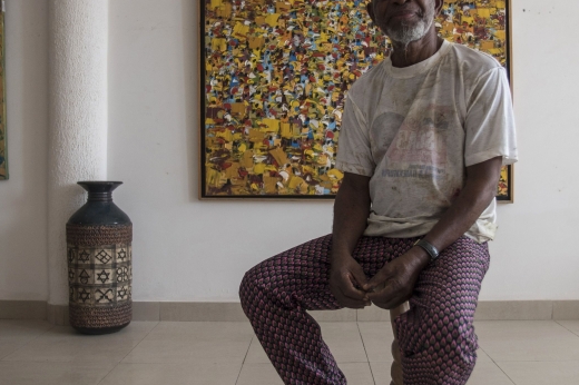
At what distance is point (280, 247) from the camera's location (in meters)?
3.95

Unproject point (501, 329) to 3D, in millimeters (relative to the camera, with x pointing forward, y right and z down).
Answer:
(3656, 1182, 764)

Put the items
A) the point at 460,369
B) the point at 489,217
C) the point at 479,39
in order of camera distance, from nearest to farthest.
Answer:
the point at 460,369
the point at 489,217
the point at 479,39

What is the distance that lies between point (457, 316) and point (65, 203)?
9.31ft

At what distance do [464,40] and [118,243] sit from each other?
2297 mm

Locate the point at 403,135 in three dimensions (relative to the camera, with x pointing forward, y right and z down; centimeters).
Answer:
(197, 34, -17)

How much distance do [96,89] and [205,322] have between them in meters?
1.51

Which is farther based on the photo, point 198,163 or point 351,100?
point 198,163

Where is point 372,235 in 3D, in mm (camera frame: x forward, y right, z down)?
(2033, 257, 132)

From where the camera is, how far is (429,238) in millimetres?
1831

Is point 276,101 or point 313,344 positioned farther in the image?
point 276,101

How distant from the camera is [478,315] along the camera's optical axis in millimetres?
3935

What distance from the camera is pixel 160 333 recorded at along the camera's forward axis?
3692mm

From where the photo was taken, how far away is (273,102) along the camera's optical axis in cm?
389

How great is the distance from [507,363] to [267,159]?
1.74 meters

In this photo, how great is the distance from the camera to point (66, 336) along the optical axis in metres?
3.66

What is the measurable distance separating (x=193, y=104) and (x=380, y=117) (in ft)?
6.91

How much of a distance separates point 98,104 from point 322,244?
233 centimetres

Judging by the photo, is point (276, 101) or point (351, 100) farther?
point (276, 101)

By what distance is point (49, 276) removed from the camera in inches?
156

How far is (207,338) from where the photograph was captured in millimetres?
3557

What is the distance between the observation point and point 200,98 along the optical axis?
391cm

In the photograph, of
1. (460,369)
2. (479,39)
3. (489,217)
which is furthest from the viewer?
(479,39)
